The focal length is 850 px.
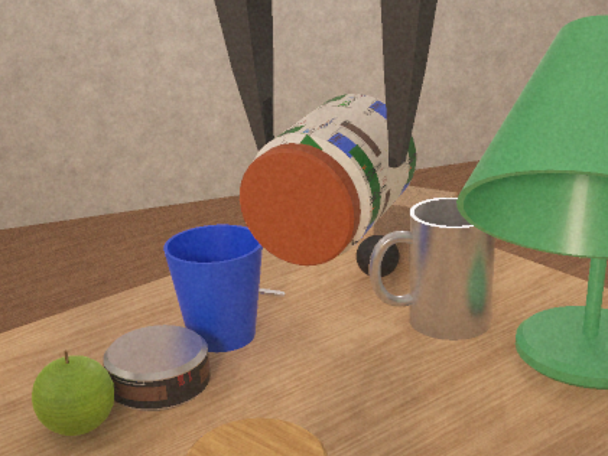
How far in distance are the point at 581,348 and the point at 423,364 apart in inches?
4.80

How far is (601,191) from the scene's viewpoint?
0.422 metres

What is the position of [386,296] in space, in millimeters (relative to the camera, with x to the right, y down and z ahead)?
(72, 60, 748)

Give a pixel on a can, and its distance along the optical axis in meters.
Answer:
[158,367], 0.646 meters

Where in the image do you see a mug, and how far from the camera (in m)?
[442, 272], 0.716 m

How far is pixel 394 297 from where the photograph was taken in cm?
75.2

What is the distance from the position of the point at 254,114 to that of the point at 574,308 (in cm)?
34.3

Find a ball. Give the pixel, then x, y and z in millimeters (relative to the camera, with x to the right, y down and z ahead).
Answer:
(366, 251), at (60, 24, 839)

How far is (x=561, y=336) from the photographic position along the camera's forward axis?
70.2 cm

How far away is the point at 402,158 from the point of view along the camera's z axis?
0.559 meters

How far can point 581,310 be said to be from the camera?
742 mm

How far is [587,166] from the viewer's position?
33.7cm

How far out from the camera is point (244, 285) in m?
0.710

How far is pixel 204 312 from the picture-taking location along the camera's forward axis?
2.336 ft

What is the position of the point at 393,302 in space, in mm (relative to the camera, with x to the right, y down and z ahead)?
(78, 66, 750)
